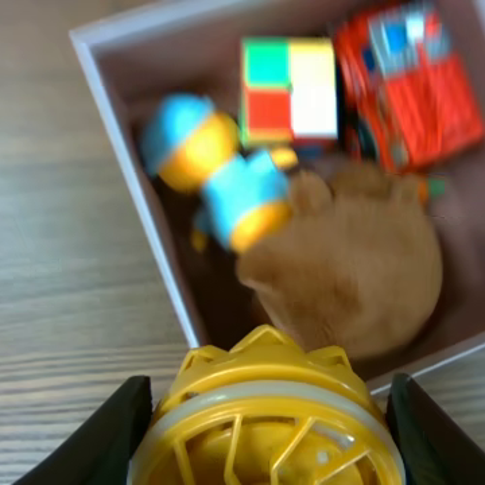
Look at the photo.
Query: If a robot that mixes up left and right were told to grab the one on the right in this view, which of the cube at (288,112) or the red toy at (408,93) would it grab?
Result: The cube.
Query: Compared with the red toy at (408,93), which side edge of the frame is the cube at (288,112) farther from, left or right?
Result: Right.
